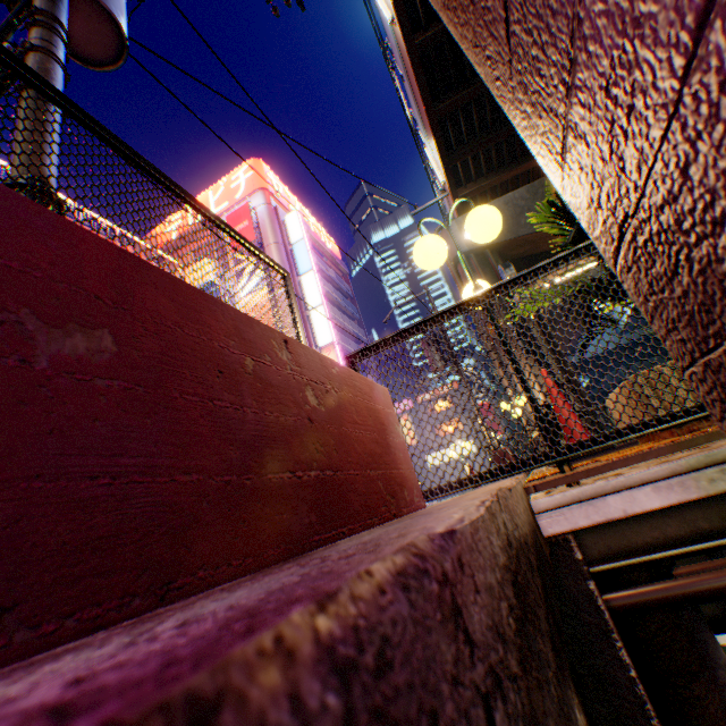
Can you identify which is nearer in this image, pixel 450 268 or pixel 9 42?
pixel 9 42

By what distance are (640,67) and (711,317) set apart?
0.58 meters

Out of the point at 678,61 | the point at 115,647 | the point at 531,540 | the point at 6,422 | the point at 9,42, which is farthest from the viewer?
the point at 9,42

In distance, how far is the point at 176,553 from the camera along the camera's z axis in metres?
0.67

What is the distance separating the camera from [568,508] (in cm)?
202

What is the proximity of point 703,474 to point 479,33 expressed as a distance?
2312 millimetres

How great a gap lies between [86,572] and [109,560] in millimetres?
34

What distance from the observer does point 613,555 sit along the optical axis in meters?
2.10

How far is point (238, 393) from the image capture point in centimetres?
102

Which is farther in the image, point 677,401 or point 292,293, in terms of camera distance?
point 292,293

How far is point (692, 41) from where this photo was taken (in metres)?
0.61

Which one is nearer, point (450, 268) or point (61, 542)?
point (61, 542)

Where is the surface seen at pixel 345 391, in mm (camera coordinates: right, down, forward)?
(-83, 137, 1720)

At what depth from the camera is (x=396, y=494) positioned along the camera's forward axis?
1770mm

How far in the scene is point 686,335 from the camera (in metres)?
1.02

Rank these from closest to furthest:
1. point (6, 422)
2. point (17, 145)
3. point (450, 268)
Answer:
point (6, 422) < point (17, 145) < point (450, 268)

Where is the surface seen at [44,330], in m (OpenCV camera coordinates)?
(-0.55, -0.06, 0.62)

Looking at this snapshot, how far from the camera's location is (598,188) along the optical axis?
3.71 feet

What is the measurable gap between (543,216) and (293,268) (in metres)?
28.1

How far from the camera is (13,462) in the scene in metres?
0.51

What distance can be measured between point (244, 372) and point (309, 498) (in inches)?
16.9

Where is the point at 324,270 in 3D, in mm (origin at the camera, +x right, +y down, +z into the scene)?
(-3955, -9622, 37781)

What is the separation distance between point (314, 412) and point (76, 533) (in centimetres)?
86
